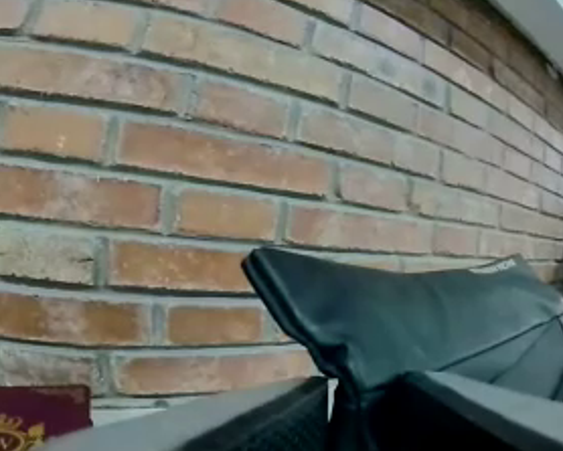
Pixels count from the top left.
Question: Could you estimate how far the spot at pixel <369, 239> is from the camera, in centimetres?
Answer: 39.1 centimetres

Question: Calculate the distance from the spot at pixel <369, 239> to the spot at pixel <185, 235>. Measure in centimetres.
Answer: 22.5 centimetres

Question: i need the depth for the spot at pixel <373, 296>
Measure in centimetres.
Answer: 11.6 centimetres

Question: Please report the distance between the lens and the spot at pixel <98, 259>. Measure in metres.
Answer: 0.295 metres

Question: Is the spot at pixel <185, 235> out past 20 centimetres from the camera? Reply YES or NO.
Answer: YES

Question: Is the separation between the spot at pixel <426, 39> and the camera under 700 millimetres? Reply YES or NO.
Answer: YES

